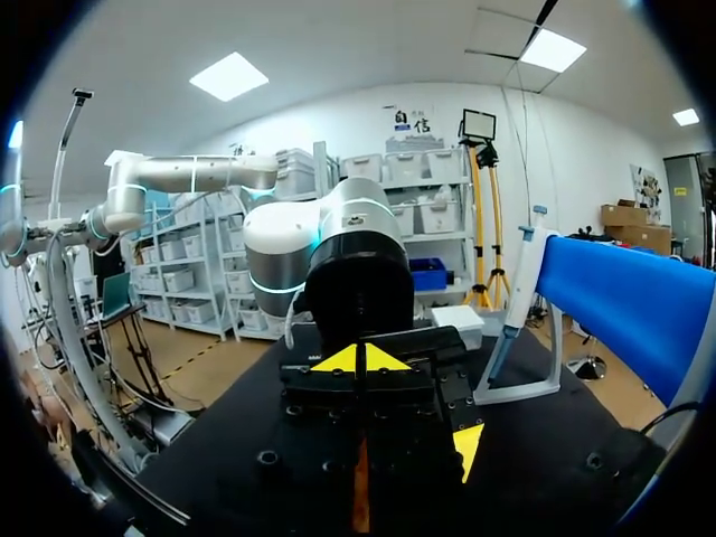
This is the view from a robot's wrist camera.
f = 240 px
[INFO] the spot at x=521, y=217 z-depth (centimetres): 203.3
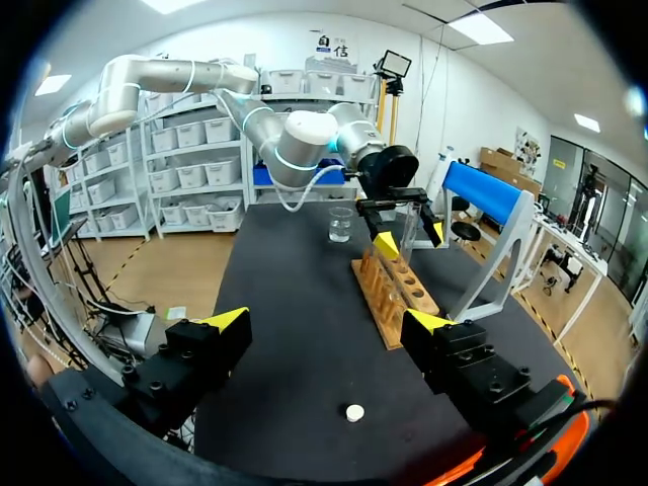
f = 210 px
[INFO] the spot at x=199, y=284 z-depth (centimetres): 143.1
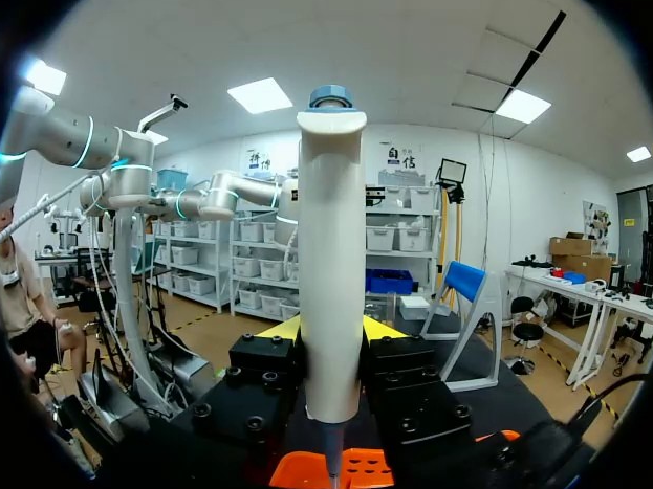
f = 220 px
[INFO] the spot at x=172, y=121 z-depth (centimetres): 231.7
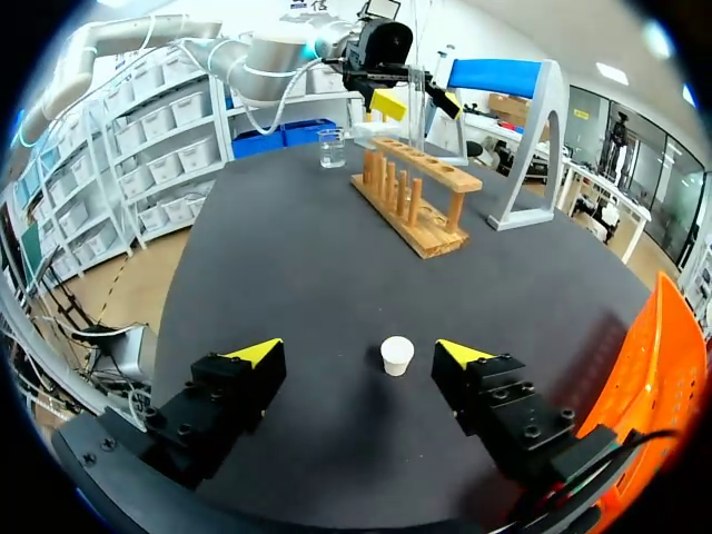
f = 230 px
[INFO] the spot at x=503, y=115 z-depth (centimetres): 242.7
